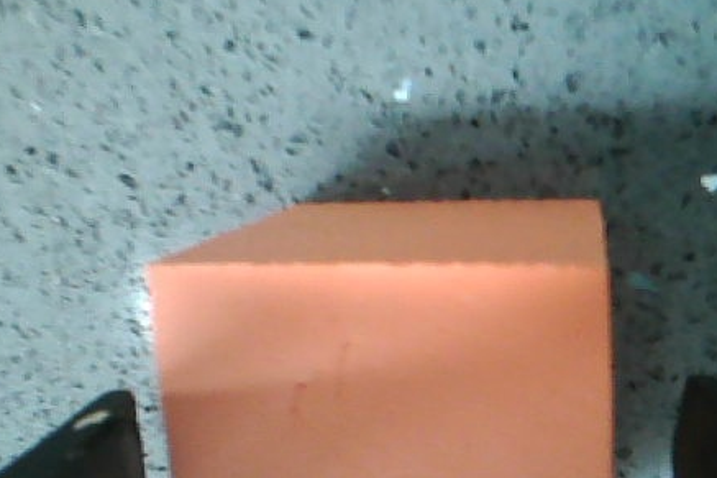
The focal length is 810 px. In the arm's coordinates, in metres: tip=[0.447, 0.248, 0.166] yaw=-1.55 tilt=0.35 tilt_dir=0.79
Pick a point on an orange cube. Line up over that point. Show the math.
Orange cube: at (388, 416)
Spot straight below the gripper: (427, 446)
Offset right in the picture ≈ -0.001 m
Offset up in the picture ≈ 0.009 m
Picture right, in the arm's axes = (cos(yaw), sin(yaw)) = (cos(-1.55), sin(-1.55)) = (0.021, -1.000)
Picture up, in the arm's axes = (-sin(yaw), cos(yaw)) = (1.000, 0.021)
Move = offset right · picture right + offset up · picture up = -0.001 · (0.021, -1.000) + 0.009 · (1.000, 0.021) = (0.009, 0.001) m
New position = tip + move = (0.447, 0.248) + (0.009, 0.001) = (0.456, 0.249) m
Length of the move = √(0.009² + 0.001²) = 0.009 m
Lined up before moving (within 0.02 m)? 0.009 < 0.02, so yes
